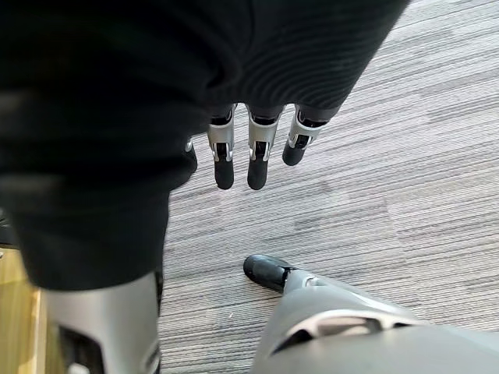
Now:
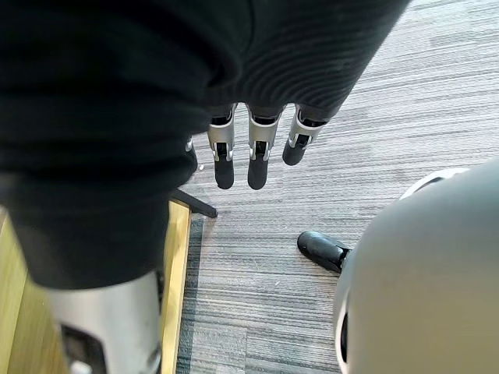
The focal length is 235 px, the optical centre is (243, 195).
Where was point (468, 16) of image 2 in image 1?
hidden
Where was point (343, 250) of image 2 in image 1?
[285, 269]
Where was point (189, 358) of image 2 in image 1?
out of view
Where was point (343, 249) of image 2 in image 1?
[285, 268]
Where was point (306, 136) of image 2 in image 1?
on the gripper
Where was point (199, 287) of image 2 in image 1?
hidden
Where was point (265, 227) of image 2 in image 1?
[211, 259]
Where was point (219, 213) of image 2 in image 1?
hidden
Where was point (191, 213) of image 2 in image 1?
hidden
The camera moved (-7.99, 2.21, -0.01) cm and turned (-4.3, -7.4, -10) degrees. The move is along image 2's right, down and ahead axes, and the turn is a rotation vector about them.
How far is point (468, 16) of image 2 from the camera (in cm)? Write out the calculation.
Same point in image 1: hidden, so can't triangulate
Estimated depth ~ 53.9 cm
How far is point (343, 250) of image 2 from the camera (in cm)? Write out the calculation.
Same point in image 1: (285, 269)
Lens distortion: small
Corrected for the turn = (285, 269) rotated by (4.3, 7.4, 10) degrees = (304, 261)
Parallax in x = 304 - 343 = -39 px
Pixels from centre = 304 - 243 = 61 px
Depth = (focal length * move right - pixels from centre * move ahead) / parallax = (235 * (-7.99) - 61 * (-0.01)) / (-39) = (-1877.65 - (-0.61)) / (-39) = -1877.04 / (-39) = 48.1 cm
